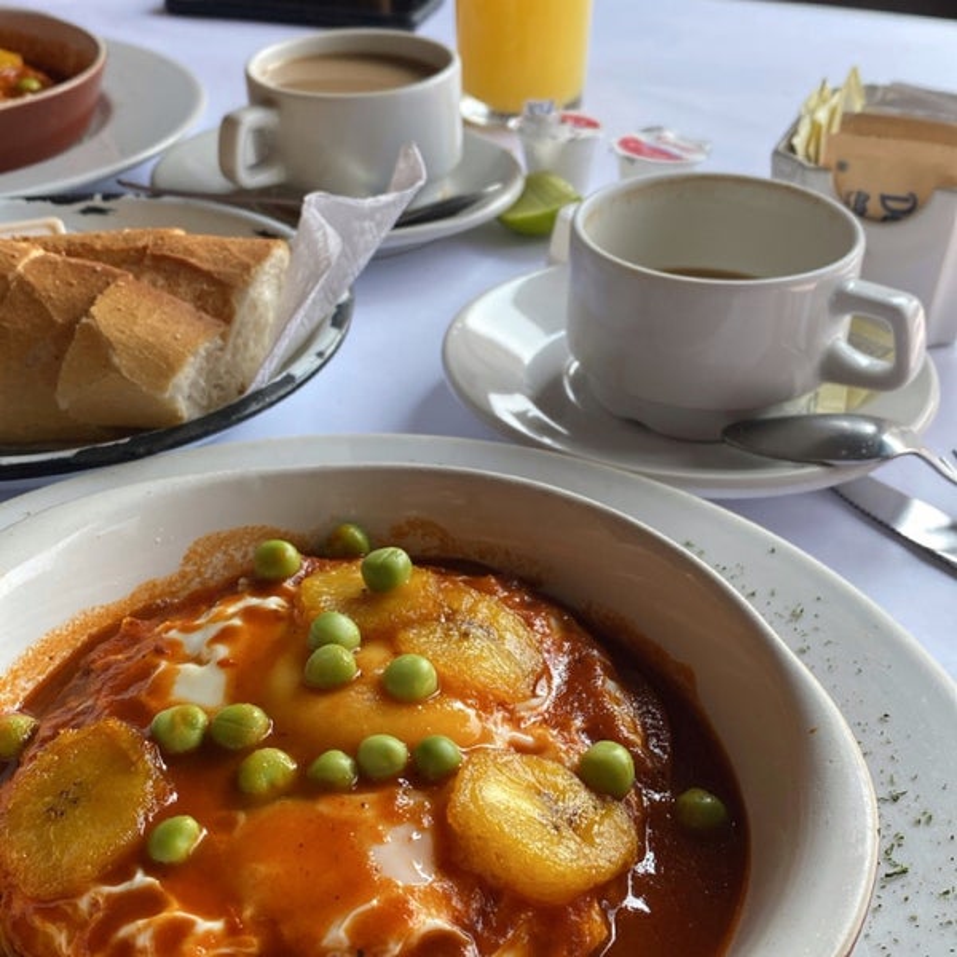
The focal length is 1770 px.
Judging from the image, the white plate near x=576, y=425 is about 0.138 meters long.
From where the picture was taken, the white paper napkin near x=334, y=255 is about 0.562 meters away.
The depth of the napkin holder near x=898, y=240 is 0.588 meters.
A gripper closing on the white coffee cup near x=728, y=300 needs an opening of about 0.079 meters.
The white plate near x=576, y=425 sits 0.539 meters from the camera.
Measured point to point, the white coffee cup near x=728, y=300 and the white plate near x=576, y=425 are 0.061 meters apart.
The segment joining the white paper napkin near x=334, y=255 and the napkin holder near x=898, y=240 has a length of 0.187 meters.
